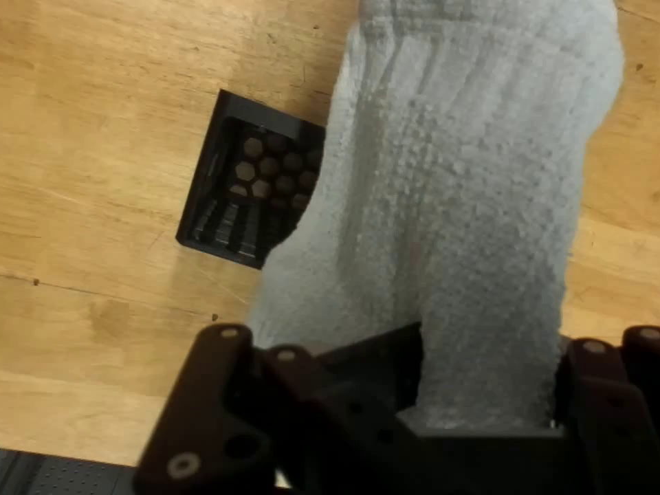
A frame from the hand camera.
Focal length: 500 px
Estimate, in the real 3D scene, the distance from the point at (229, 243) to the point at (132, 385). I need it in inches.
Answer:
8.8 inches
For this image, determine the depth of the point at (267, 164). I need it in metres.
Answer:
0.261 metres
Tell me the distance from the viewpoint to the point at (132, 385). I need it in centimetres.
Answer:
41.3 centimetres
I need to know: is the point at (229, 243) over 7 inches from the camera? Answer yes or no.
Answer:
yes
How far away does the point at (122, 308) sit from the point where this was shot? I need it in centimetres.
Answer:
39.4 centimetres
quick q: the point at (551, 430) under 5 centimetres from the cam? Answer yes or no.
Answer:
no
